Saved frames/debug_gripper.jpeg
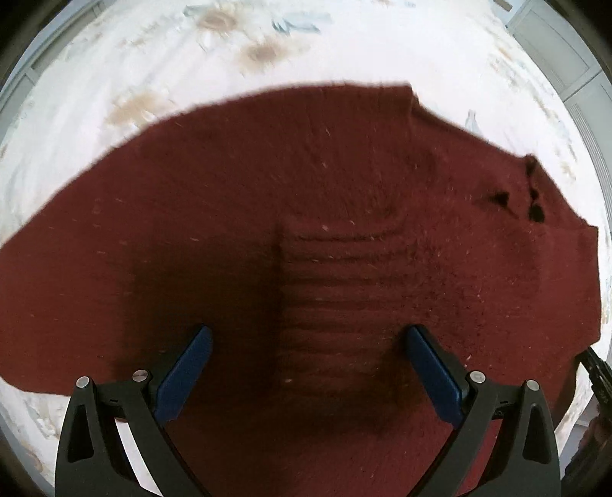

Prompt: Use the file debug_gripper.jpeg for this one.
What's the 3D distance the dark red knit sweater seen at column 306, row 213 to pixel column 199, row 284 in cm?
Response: 6.4 cm

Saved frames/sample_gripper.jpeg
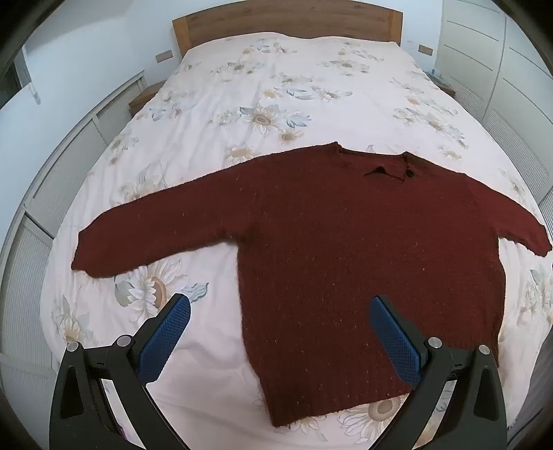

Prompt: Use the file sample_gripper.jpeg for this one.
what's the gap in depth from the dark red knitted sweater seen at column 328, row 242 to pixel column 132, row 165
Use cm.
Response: 17.4 cm

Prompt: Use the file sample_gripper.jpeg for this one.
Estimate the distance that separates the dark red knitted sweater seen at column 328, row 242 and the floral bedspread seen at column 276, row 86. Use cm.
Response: 67.9 cm

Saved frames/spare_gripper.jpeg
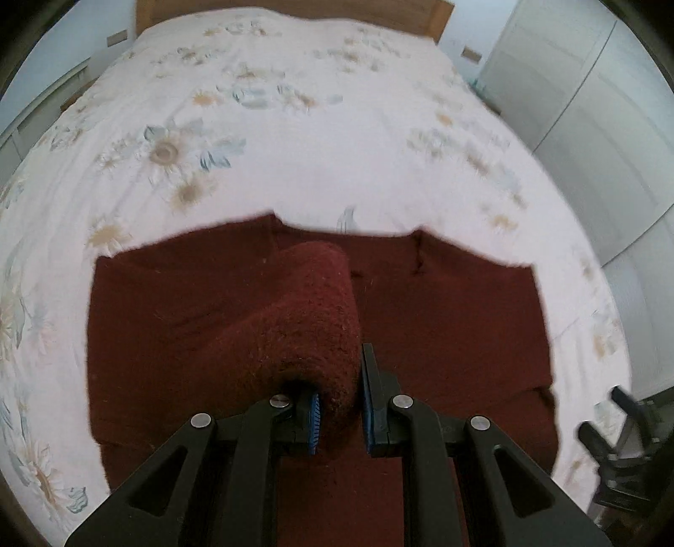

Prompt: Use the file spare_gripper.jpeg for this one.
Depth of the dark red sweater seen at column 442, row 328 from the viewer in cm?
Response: 25.2 cm

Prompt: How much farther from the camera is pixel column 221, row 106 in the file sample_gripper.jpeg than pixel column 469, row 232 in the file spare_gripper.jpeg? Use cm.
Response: 26.2 cm

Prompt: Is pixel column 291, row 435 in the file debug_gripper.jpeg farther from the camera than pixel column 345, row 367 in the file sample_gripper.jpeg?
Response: nope

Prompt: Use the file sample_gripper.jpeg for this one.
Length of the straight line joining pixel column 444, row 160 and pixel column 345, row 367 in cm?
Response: 55.9 cm

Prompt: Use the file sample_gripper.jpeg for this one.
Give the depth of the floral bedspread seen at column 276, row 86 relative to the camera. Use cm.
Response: 67.3 cm

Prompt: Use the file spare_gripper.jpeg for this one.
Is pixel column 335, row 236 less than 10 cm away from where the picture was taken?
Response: nope

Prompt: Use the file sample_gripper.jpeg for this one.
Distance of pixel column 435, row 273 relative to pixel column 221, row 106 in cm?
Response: 75.3 cm

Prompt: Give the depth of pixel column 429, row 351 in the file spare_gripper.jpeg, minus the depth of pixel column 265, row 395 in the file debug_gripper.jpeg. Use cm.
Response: 13.7 cm

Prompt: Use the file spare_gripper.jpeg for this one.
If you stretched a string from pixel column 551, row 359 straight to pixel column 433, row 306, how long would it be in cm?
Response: 21.6 cm

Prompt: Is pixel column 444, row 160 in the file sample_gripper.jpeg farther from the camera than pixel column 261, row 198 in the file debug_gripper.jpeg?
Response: yep

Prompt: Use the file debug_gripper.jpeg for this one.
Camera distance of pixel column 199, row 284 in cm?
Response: 10.7 cm

